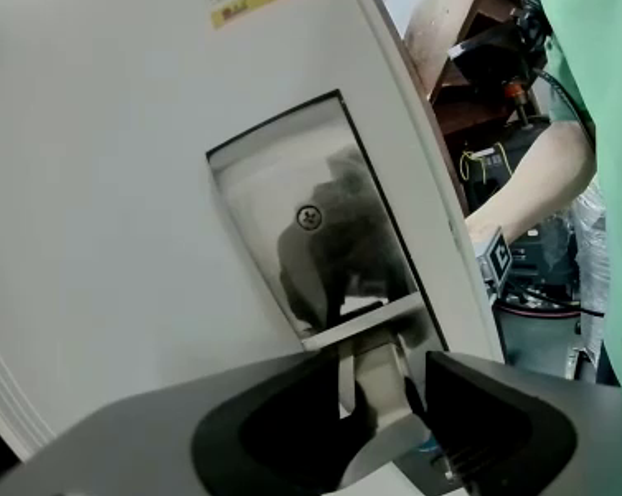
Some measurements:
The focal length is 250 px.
The shiny lock plate at (309, 211) closer than 5.2 inches to the lens? It may not be in the frame, in which case answer "n/a".
Answer: Yep.
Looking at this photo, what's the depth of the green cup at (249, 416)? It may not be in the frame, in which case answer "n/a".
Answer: n/a
